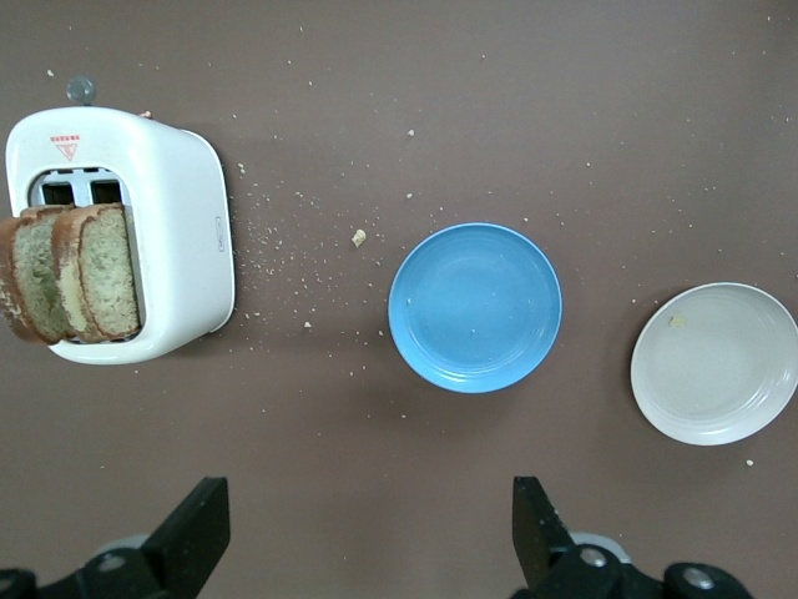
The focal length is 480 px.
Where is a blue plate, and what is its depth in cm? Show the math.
Pixel: (475, 302)
Endpoints: (388, 308), (561, 308)
Apparent size = 561 - 388 = 173 px
Physical size ≈ 19.8 cm
Depth = focal length · physical size / apparent size = 480 · 19.8 / 173 = 54.9 cm
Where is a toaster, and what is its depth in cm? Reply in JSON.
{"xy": [76, 155], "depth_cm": 39.7}
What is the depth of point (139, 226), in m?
0.41
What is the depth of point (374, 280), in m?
0.57
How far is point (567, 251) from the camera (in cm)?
56.2
